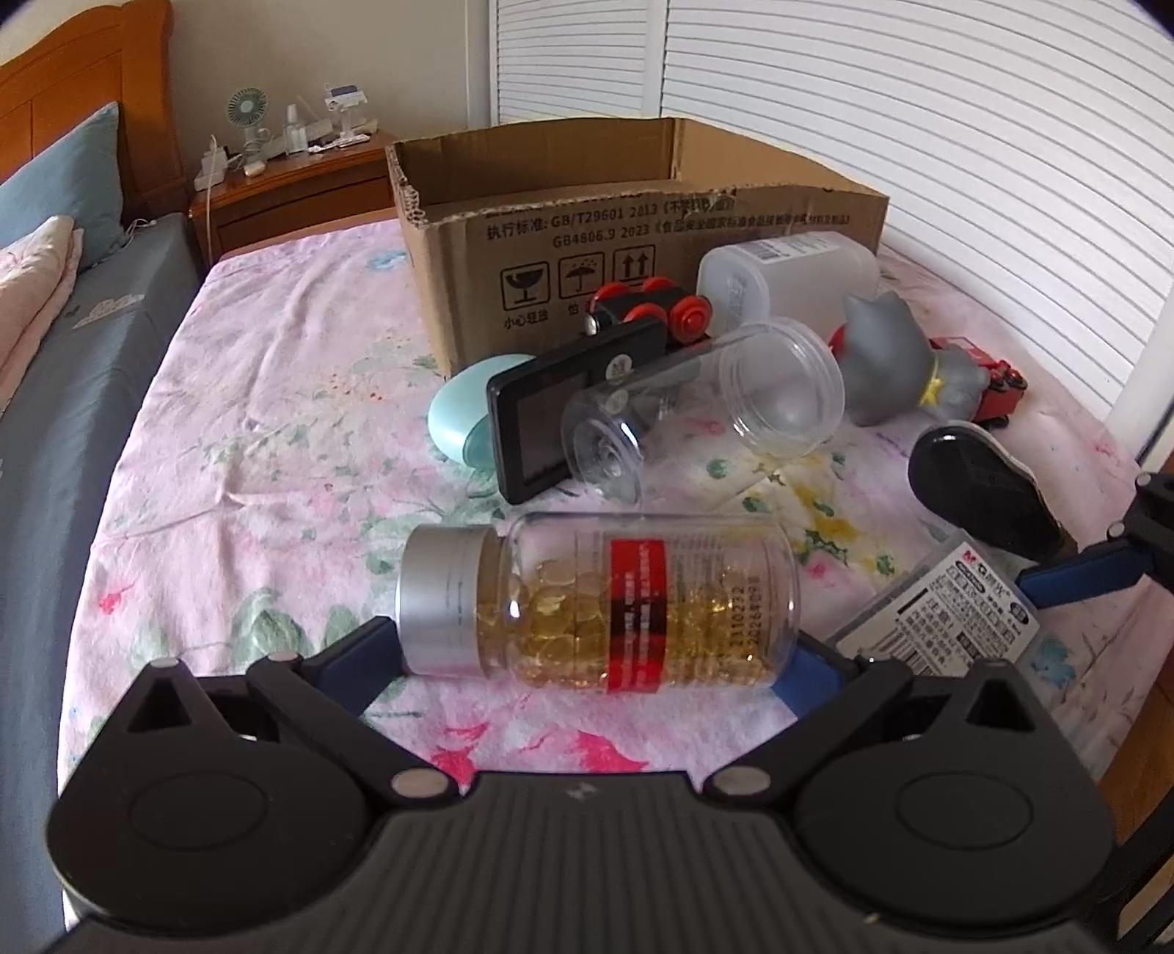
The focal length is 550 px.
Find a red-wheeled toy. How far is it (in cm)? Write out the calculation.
Position in the image: (617, 303)
Edge pixels: (590, 301), (711, 315)
Span in the image = sqrt((711 - 590)^2 + (315 - 301)^2) = 122 px
Physical span ≈ 4.6 cm
Distance = focal length * physical span / span in the image = 550 * 4.6 / 122 = 20.7 cm
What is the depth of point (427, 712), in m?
0.135
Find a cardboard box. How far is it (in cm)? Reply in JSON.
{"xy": [519, 216], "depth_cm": 18.2}
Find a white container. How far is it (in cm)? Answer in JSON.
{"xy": [797, 276], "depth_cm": 19.5}
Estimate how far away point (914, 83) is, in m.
0.359
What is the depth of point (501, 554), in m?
0.121
